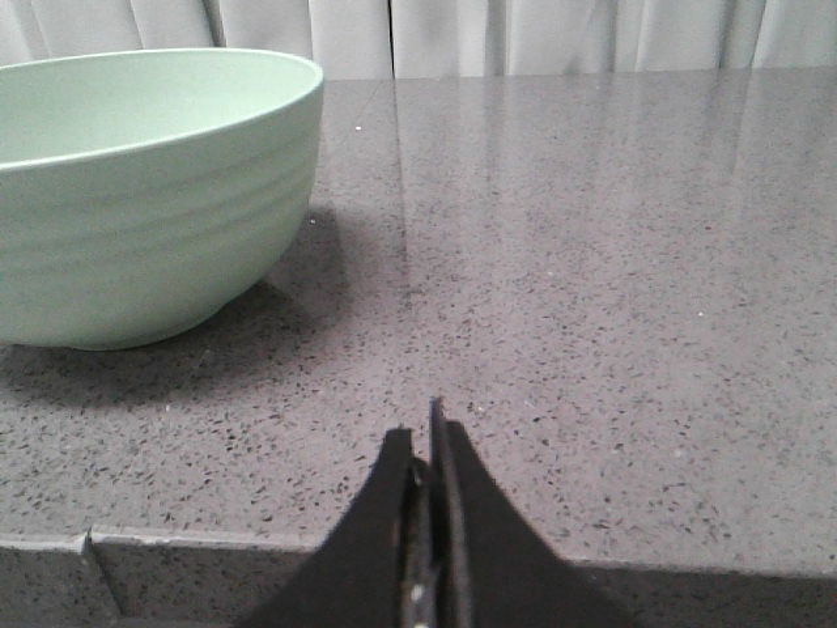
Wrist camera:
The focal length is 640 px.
Relative to the end effector, the bowl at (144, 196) falls on the left.
In image space, the end effector points at the bowl after moving up.
Along the gripper's pointing direction, the bowl lies ahead of the fingertips by 3.9 inches.
